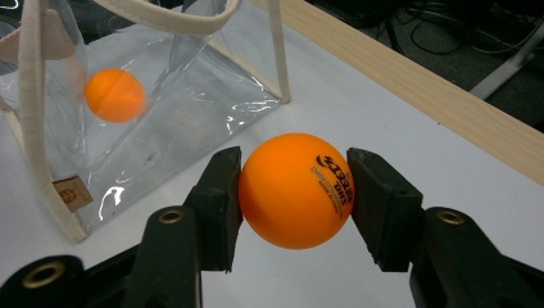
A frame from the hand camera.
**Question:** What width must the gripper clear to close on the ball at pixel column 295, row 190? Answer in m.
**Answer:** 0.033 meters

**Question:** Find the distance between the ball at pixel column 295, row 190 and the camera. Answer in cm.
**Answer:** 6.9 centimeters

